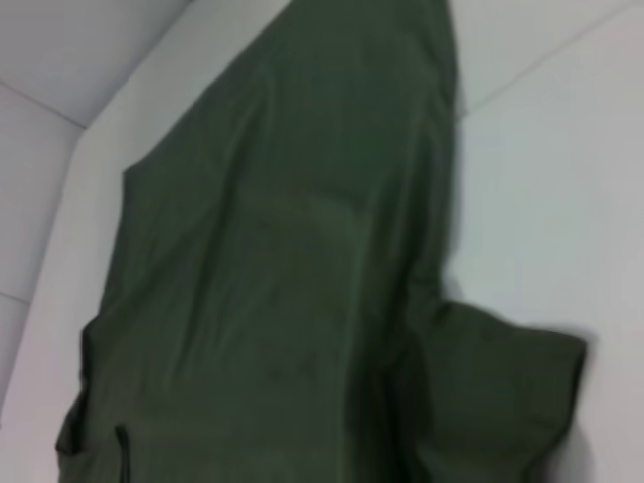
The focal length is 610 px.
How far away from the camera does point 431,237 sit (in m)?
0.357

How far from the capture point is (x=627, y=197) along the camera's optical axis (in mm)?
281

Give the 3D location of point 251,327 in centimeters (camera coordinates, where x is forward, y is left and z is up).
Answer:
(46.8, 5.9, -6.4)

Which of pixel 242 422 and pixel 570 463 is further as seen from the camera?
pixel 242 422

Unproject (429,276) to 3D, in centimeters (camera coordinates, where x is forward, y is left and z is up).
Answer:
(34.6, -5.8, -1.9)

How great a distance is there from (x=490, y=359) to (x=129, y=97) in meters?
0.907

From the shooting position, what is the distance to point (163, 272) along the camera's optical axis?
0.638 metres

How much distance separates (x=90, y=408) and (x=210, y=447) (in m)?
0.256

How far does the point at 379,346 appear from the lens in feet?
1.122

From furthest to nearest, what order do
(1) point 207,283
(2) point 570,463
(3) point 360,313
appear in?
(1) point 207,283, (3) point 360,313, (2) point 570,463

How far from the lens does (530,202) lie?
12.61 inches

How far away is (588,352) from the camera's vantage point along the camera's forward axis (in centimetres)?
26.5

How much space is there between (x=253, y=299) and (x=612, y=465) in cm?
30.0

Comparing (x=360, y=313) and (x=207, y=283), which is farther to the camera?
(x=207, y=283)

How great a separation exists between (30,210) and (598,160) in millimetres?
1008

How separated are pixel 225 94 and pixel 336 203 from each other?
324mm

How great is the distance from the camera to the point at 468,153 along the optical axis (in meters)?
0.370

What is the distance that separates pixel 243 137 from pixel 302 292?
0.807ft

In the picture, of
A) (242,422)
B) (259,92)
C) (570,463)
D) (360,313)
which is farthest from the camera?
(259,92)

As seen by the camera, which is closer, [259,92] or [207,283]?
[207,283]

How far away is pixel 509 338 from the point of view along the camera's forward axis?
11.52 inches

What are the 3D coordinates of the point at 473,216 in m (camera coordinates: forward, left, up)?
(0.346, -0.083, 0.015)

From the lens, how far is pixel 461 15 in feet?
1.407
